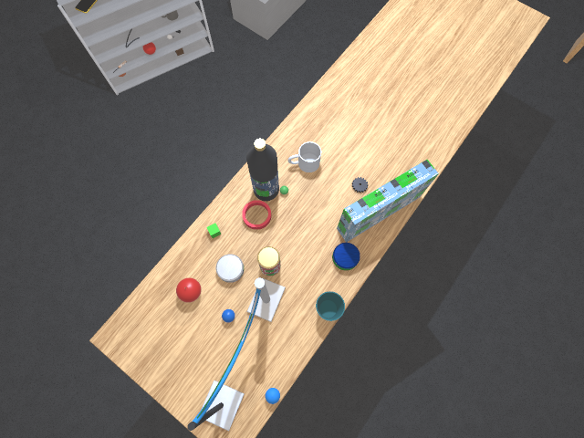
The mug near (308, 154) is how far from the camera?
about 1.41 metres
Which is farther away in this picture, the can near (230, 268) or the surface at (39, 222)?
the surface at (39, 222)
What distance is the surface at (324, 309) from the camera at?
about 1.24 metres
please estimate depth for the surface at (364, 328)
about 2.12 metres
Please report the distance between the lens and the surface at (349, 260).
about 1.26 metres
